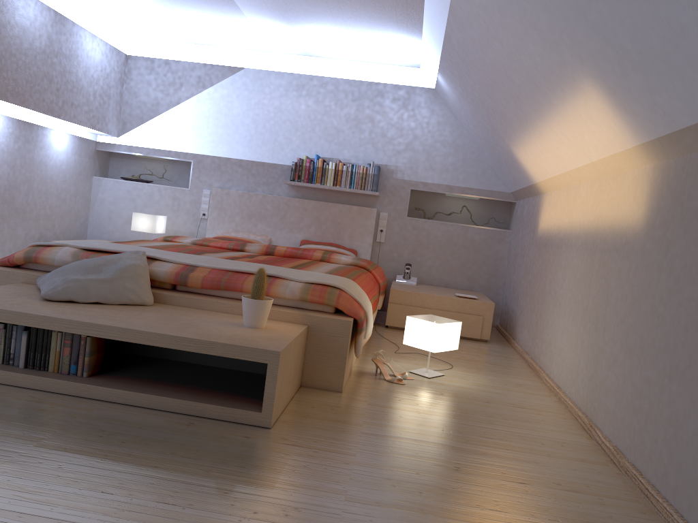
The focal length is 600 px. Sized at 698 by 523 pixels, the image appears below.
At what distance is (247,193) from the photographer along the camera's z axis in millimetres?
5927

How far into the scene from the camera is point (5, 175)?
4855 millimetres

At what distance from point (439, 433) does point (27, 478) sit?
154 centimetres

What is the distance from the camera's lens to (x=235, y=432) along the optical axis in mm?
2249

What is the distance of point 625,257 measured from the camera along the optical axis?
271 centimetres

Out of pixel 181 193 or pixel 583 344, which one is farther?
pixel 181 193

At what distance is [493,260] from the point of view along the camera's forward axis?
19.1ft

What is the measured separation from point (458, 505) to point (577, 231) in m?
2.15

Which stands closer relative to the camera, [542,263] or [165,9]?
[542,263]

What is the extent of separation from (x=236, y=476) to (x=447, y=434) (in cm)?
101

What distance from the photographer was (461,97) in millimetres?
5025

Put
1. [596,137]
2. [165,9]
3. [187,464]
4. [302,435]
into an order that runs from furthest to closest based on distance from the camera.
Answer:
[165,9], [596,137], [302,435], [187,464]

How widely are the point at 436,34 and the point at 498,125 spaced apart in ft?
2.64

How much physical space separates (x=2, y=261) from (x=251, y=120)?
128 inches

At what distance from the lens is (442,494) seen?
1.95 m

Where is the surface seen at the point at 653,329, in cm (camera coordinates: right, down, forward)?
(116, 26, 231)

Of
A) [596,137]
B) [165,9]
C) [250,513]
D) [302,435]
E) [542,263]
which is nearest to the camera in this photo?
[250,513]

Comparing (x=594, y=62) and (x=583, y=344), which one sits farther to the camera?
(x=583, y=344)

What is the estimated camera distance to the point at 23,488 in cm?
164

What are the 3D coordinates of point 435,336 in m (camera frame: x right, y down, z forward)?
(0.49, 0.42, 3.40)

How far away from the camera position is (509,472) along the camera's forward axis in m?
2.20

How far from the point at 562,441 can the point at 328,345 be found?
114 cm

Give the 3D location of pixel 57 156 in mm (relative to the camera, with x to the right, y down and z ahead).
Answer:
(-2663, -962, 5524)
